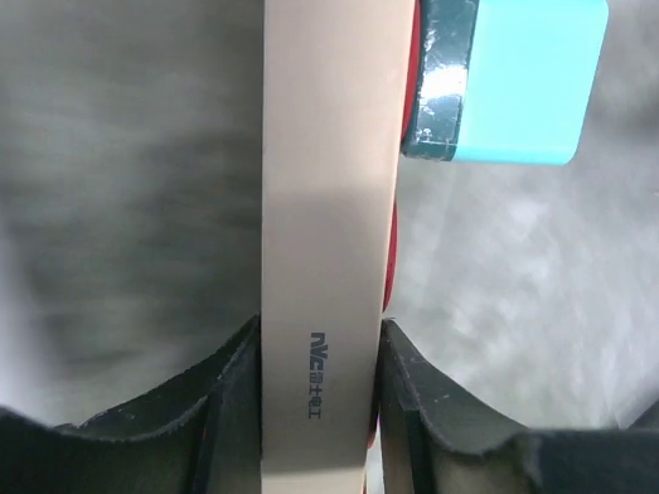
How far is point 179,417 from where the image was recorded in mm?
72

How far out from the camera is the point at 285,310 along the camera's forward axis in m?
0.11

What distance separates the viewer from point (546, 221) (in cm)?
23.8

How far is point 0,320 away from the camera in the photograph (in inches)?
4.66

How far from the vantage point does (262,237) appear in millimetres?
106

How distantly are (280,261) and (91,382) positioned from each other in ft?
0.23

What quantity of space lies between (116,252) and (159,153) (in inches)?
1.10

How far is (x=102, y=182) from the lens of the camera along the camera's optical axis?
0.400 feet

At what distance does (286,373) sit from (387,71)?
0.232ft

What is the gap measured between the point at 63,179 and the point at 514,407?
0.26m

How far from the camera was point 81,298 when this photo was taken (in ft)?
0.42

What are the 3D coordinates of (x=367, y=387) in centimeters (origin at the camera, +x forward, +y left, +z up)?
(12.0, -0.9, -3.5)

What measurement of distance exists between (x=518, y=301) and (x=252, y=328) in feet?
0.54

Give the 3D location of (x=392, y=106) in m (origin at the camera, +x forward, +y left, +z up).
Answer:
(0.100, -0.013, 0.028)

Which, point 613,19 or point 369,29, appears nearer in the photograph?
point 369,29

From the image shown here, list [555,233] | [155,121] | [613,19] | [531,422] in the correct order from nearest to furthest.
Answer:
[155,121], [613,19], [555,233], [531,422]

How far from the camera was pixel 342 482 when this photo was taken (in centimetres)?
12.9

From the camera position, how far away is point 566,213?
24.6 cm

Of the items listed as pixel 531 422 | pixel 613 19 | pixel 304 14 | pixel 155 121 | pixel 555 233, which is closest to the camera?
pixel 304 14

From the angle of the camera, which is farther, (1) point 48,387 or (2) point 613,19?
(2) point 613,19

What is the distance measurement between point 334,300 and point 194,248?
5.0 cm

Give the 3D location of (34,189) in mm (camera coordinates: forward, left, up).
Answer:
(114, 67, 13)

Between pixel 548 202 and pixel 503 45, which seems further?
pixel 548 202
